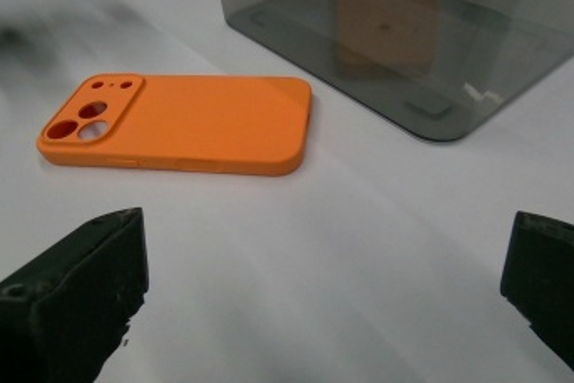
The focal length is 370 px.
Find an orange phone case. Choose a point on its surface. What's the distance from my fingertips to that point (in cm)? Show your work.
Where the fingertips would meet: pixel (316, 213), depth ≈ 11.2 cm
Orange phone case: pixel (193, 122), depth ≈ 20.4 cm
Ahead = object depth - fingertip depth = 20.4 - 11.2 = 9.2 cm
Right of the fingertips ≈ -6.2 cm
Down from the fingertips ≈ -4.5 cm
Distance = √(ahead² + right² + down²) = √(9.2² + (-6.2)² + (-4.5)²) = 12.0 cm
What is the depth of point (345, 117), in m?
0.215
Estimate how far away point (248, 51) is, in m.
0.275
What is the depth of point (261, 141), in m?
0.190
